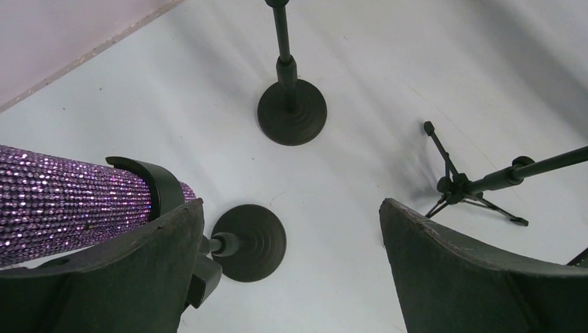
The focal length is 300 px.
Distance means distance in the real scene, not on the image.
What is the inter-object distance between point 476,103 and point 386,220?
43.4cm

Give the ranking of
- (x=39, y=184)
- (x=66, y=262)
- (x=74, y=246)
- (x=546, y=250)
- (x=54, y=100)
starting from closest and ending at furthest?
(x=66, y=262)
(x=39, y=184)
(x=74, y=246)
(x=546, y=250)
(x=54, y=100)

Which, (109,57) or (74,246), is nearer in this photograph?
(74,246)

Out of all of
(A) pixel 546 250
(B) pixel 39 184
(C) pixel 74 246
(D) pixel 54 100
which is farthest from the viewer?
(D) pixel 54 100

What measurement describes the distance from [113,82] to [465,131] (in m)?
0.586

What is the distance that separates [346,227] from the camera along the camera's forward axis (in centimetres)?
44.3

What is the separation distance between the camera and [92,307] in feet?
0.221

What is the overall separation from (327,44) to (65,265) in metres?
0.510

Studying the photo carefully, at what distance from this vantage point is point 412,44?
503 millimetres

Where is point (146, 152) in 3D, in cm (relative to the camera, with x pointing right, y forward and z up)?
(-23.7, 48.5, 2.3)

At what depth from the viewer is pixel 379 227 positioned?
1.442 ft

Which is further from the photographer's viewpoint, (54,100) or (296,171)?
(54,100)

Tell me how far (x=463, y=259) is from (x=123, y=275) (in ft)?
0.287

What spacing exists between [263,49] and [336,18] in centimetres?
13.8

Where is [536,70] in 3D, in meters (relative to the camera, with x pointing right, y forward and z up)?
(0.389, 0.480, 0.153)

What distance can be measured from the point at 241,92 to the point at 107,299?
0.457 meters

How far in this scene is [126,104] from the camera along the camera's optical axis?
0.507 m

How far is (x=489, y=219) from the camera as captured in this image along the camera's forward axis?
43.4cm

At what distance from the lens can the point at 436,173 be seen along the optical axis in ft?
1.486

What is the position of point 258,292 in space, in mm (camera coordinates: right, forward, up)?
(-50, 429, -179)

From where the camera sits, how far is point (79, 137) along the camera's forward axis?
0.497 m

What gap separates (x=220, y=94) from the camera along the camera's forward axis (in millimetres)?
501

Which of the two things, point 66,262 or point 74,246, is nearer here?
point 66,262
